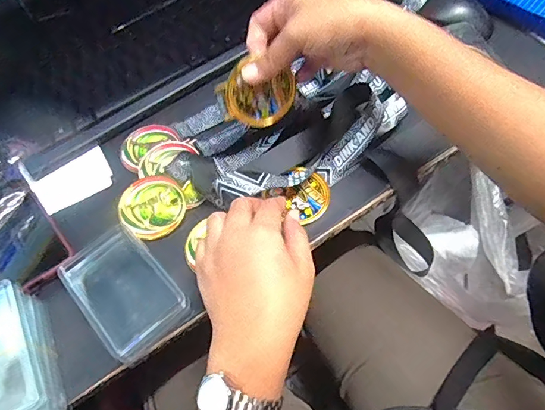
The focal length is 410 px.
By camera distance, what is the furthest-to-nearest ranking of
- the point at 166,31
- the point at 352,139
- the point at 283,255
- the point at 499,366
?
the point at 166,31, the point at 499,366, the point at 352,139, the point at 283,255

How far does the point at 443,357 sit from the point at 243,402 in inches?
10.94

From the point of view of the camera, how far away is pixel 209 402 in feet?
0.842

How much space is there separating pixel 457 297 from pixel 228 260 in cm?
37.4

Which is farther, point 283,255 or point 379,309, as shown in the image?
point 379,309

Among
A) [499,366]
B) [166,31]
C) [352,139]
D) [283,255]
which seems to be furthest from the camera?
[166,31]

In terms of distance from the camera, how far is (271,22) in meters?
0.348

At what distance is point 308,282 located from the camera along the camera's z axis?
0.295m

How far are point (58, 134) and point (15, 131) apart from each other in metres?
0.038

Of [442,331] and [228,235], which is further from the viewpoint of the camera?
[442,331]

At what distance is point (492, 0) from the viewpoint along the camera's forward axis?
1.590 ft

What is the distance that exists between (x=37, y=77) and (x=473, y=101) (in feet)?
1.433

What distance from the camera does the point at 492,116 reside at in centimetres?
29.4

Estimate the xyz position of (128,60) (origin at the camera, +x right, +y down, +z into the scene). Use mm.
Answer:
(-166, -167, 471)

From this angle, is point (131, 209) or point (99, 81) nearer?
point (131, 209)

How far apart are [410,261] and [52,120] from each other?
46.1 cm

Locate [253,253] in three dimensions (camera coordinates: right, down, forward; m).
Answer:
(-0.013, 0.033, 0.277)

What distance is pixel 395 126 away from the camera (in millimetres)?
417

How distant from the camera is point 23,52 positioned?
455 millimetres

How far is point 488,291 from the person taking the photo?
714mm

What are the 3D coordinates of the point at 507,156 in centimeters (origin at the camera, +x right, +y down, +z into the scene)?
(17.4, -3.6, 30.2)

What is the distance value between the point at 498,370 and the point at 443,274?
131 mm

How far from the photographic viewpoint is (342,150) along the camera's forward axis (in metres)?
0.394
